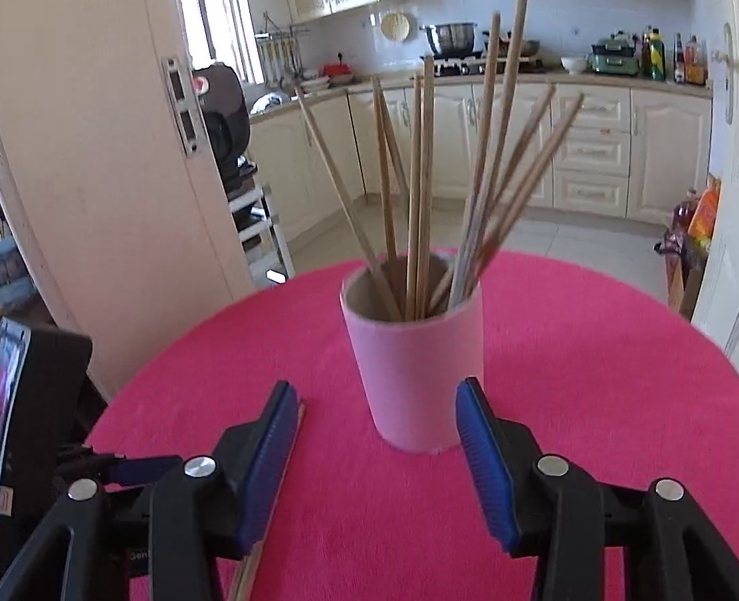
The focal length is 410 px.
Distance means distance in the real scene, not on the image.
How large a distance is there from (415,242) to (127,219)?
1.231ft

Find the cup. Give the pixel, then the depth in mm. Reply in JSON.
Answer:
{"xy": [415, 367], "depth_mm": 210}

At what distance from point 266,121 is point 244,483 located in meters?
2.03

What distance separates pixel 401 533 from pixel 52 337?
0.20 metres

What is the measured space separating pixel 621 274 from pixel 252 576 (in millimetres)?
1750

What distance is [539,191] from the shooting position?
6.381 feet

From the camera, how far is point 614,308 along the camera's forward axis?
1.077ft

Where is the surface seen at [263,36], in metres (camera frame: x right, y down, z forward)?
(-0.710, -1.733, 2.242)

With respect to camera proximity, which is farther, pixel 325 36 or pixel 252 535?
pixel 325 36

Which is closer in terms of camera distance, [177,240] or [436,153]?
[177,240]

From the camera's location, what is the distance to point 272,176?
1.94 metres

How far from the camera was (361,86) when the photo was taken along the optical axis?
219.3 cm

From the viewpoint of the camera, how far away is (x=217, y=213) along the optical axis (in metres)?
0.54

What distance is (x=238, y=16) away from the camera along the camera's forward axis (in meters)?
2.10

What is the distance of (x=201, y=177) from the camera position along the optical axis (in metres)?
0.50

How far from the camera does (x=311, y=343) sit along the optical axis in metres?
0.38

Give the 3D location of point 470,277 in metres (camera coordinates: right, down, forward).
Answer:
(0.051, -0.012, 0.205)

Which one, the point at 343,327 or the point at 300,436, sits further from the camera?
the point at 343,327
